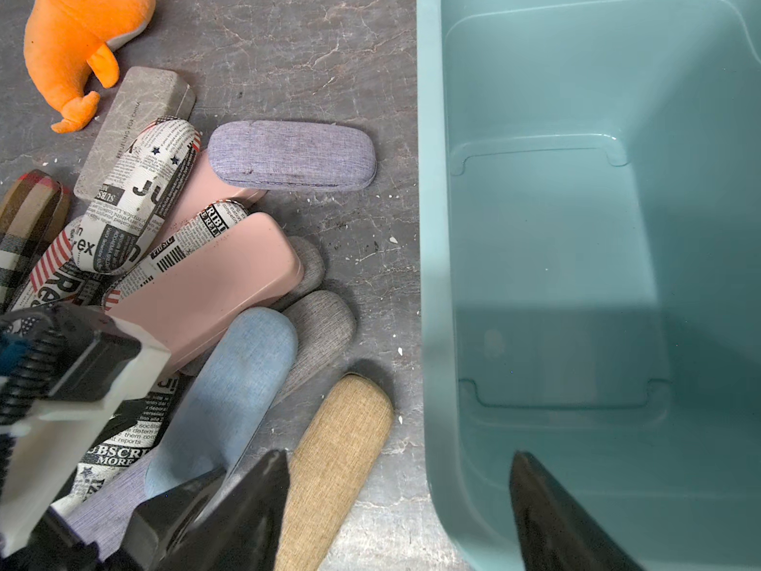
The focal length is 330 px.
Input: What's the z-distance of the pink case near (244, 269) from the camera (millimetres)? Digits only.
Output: 274
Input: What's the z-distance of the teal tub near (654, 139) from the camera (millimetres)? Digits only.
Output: 275
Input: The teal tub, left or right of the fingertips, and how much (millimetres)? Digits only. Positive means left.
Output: -211
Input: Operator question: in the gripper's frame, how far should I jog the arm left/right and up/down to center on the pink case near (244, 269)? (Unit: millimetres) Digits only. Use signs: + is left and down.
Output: [135, 27]
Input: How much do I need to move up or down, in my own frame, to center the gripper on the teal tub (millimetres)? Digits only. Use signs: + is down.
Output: -64
